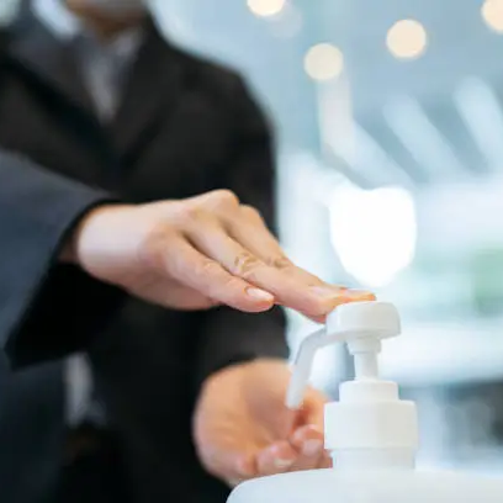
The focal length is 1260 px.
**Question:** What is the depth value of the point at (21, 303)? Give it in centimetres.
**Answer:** 65.0 centimetres

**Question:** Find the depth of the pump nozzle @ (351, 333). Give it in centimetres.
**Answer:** 55.4 centimetres

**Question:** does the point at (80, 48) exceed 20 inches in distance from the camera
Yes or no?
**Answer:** yes

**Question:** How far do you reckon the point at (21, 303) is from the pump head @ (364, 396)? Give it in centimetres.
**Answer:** 19.0 centimetres

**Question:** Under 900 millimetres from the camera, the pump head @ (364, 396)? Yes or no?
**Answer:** yes

